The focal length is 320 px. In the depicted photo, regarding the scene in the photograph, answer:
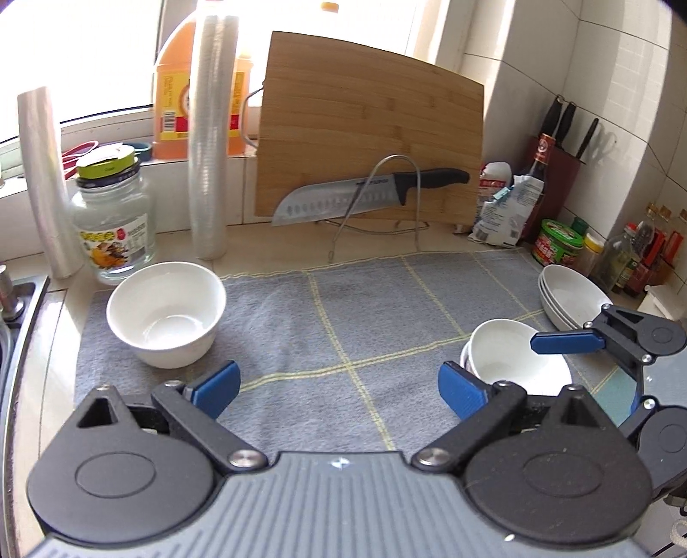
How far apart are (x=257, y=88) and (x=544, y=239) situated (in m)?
0.590

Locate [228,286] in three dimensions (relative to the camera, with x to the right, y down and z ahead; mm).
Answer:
(-129, -2, 355)

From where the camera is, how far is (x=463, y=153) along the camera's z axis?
1.507 feet

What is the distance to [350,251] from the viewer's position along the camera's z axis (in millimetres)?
464

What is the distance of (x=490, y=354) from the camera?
298 mm

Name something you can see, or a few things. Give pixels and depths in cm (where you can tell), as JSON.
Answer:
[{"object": "bamboo cutting board", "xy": [369, 128], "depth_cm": 39.8}, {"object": "grey checked mat", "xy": [343, 309], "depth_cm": 36.7}, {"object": "glass jar", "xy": [114, 227]}, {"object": "white bowl", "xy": [168, 313], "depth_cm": 29.5}, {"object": "knife", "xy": [365, 193], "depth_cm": 41.9}]

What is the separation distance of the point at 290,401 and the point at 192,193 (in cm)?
26.2

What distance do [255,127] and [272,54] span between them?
0.438ft

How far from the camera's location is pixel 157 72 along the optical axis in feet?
0.973

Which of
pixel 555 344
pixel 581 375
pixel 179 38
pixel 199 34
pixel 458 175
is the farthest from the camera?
pixel 458 175

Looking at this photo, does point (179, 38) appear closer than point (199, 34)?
No

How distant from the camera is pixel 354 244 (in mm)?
480

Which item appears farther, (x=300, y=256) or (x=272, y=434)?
(x=300, y=256)

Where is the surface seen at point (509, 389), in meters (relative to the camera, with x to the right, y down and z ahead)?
(0.056, 0.033, 0.091)

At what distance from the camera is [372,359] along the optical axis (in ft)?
1.044

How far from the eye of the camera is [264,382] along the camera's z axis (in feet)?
0.888

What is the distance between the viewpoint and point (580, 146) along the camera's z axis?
504 mm

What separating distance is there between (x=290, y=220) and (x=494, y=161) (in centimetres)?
47.7
